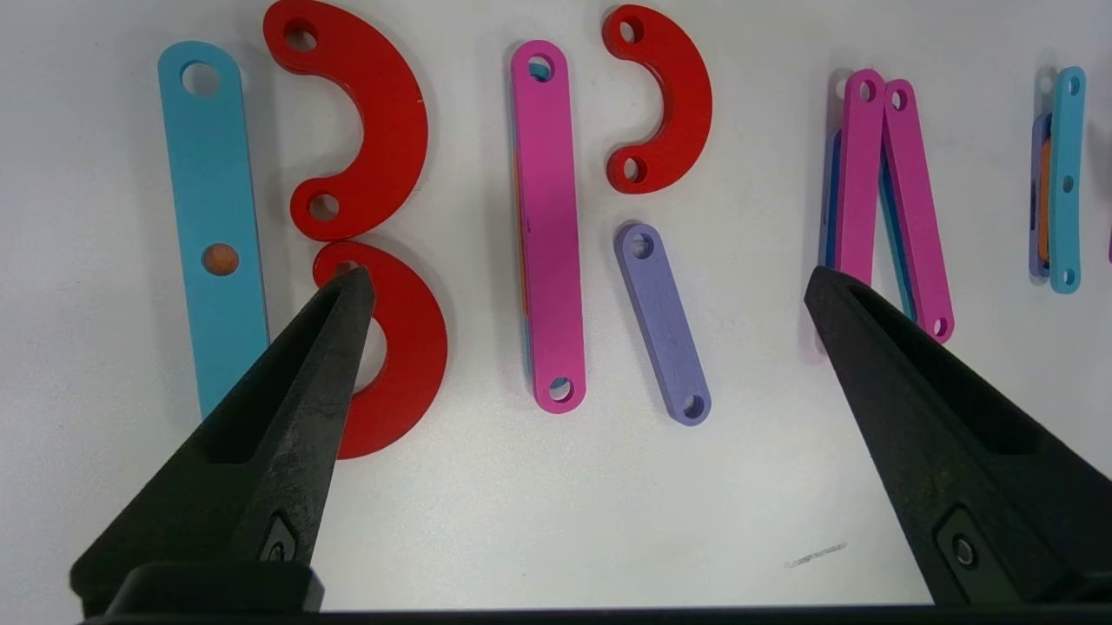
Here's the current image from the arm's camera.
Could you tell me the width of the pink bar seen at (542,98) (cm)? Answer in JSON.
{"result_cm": 2.1}
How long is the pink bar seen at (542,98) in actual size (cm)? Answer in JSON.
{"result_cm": 13.2}
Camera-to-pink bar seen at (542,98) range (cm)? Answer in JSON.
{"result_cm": 19.5}
